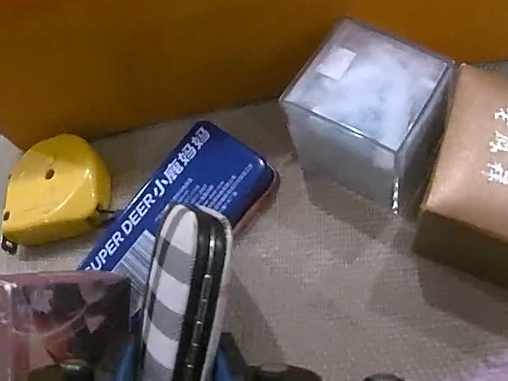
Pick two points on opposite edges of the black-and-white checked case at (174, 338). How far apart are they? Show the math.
Real span ≈ 2.0 cm
Opposite edges: (141, 333), (217, 346)
Apparent span = √((217 − 141)² + (346 − 333)²) = 77 px
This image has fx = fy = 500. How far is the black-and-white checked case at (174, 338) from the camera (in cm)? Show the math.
Distance from the camera = focal length × real span / apparent span = 500 × 2.0 / 77 = 13.0 cm
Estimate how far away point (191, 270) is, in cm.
12.1
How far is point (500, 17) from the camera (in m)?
0.16
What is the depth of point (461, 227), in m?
0.13
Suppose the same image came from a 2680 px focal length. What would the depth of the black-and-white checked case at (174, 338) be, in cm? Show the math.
Distance from the camera = focal length × real span / apparent span = 2680 × 2.0 / 77 = 69.6 cm
